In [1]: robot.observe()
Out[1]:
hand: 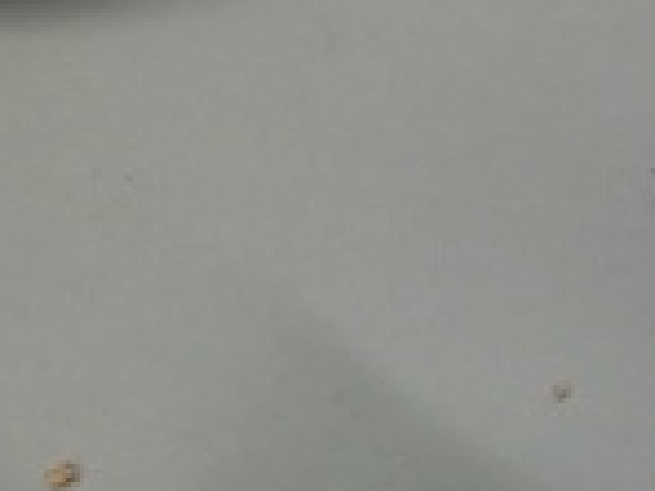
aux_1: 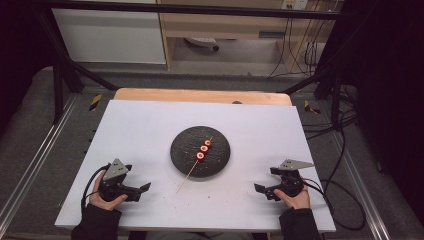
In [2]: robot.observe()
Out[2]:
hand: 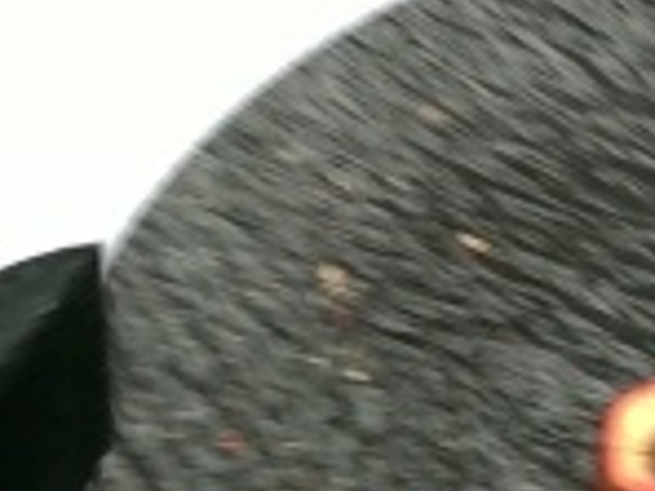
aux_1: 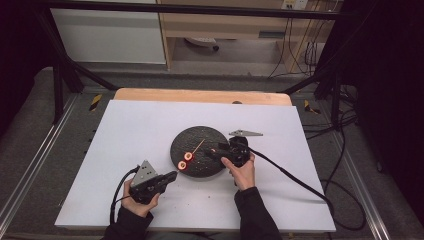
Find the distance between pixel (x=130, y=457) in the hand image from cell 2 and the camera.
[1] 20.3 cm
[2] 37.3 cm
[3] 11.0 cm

1

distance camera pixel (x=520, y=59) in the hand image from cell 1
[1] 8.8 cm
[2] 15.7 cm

2

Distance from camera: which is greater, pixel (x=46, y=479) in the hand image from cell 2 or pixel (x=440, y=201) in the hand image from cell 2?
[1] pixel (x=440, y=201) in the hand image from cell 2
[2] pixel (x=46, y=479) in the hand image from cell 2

1

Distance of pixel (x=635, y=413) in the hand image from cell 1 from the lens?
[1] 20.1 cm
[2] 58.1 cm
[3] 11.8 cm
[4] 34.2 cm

3

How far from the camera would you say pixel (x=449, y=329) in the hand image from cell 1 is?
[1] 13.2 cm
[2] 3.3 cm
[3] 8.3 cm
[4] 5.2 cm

1

